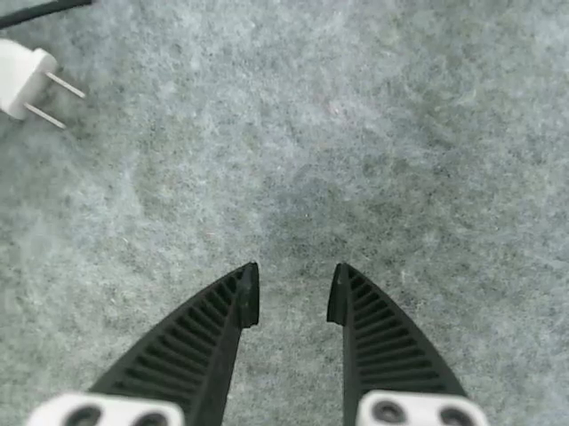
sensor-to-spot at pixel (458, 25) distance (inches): 6.2
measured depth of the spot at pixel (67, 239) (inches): 5.9
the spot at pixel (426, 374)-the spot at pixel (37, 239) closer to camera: spot at pixel (426, 374)
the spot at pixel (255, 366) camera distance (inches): 6.2
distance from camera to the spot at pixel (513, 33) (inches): 6.3
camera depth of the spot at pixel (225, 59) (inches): 6.0
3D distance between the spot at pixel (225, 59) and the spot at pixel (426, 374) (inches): 4.9
